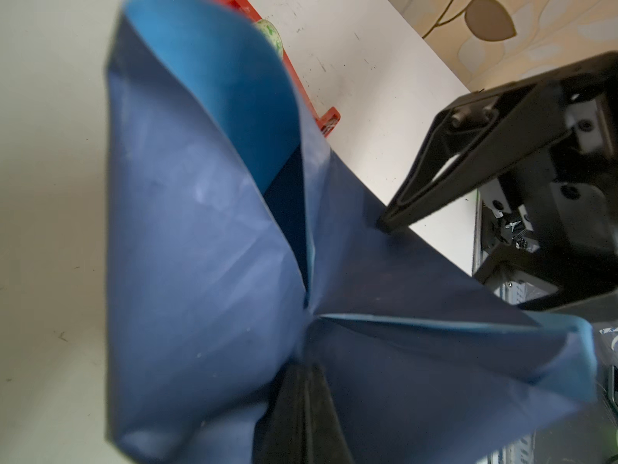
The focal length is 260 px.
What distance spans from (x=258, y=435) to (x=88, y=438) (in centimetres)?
15.0

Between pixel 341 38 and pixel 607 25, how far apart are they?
19.84 inches

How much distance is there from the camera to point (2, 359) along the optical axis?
0.15 metres

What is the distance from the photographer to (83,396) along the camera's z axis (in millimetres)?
159

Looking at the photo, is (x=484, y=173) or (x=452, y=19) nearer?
(x=484, y=173)

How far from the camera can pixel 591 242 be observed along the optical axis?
0.455 feet

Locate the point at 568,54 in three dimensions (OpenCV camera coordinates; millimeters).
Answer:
(516, -330, 522)

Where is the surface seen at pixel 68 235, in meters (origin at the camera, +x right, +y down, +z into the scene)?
(-0.167, 0.002, 0.176)

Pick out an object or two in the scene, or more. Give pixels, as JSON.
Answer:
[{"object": "paper", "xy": [197, 232]}]

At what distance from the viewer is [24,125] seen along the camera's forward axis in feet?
0.59

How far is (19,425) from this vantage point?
14.4cm

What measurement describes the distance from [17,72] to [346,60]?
35.9cm

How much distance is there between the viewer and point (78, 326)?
167mm

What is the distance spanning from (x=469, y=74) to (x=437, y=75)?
5.84 inches

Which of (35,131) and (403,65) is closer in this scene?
(35,131)

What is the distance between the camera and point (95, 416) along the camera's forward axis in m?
0.16

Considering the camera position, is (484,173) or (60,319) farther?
(60,319)

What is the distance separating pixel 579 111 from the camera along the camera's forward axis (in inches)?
4.60
